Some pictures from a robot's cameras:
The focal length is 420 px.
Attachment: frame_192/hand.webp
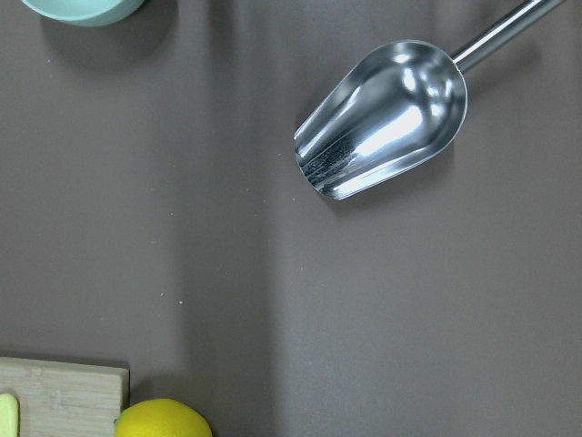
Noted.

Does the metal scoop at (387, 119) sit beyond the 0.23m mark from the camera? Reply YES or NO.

YES.

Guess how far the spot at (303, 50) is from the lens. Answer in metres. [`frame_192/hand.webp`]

Approximately 0.38m.

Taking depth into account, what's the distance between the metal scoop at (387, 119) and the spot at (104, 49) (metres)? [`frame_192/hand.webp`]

Approximately 0.27m.

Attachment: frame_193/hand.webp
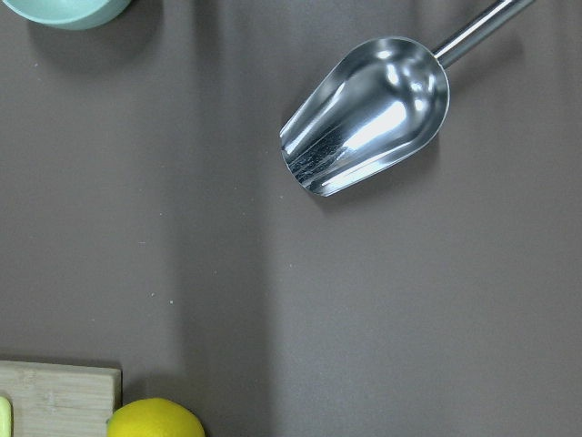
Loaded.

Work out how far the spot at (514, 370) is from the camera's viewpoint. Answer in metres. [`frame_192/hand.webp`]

Approximately 0.37m.

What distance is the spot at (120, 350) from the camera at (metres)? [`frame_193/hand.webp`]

Approximately 0.40m.

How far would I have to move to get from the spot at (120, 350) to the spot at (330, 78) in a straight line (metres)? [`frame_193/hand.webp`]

Approximately 0.32m.

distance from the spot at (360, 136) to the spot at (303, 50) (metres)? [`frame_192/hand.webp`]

Approximately 0.10m.

